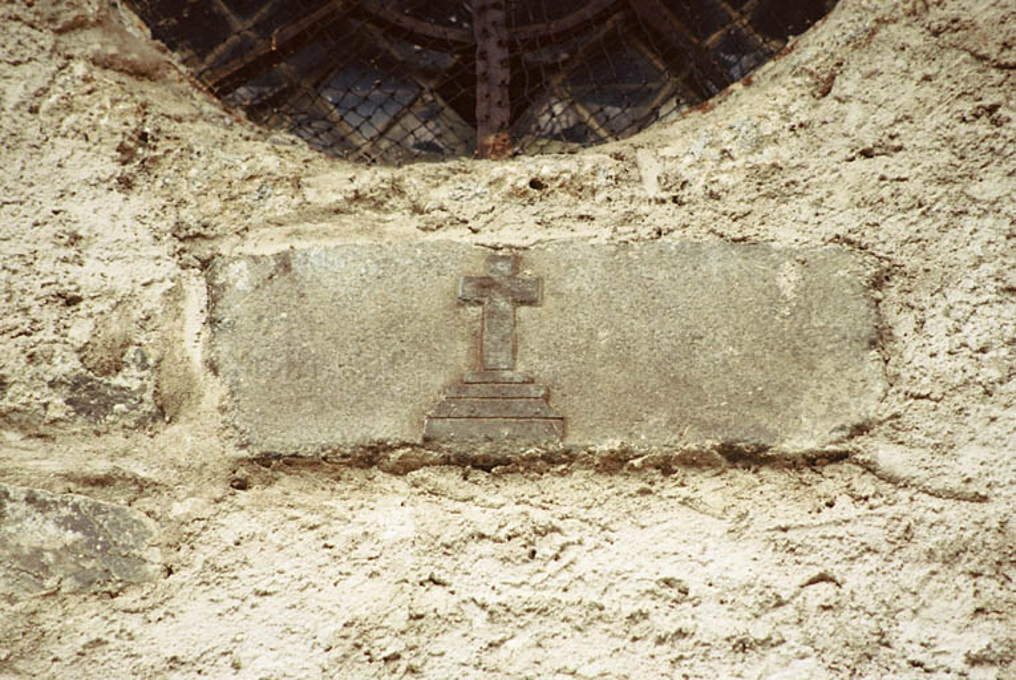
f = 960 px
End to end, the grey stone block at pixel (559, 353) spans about 73.0 centimeters.
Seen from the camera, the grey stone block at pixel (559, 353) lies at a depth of 106.4 centimeters.
